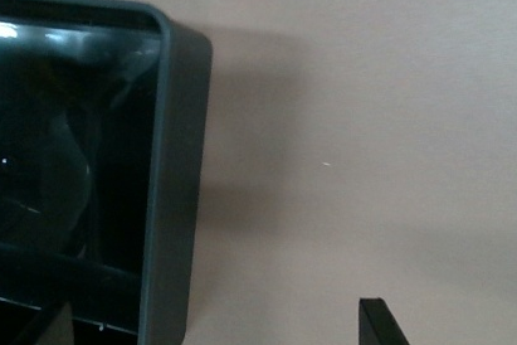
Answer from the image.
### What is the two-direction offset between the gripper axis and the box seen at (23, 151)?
15.0 centimeters to the left; 2.4 centimeters up.

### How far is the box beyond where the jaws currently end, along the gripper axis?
19.1 centimeters.

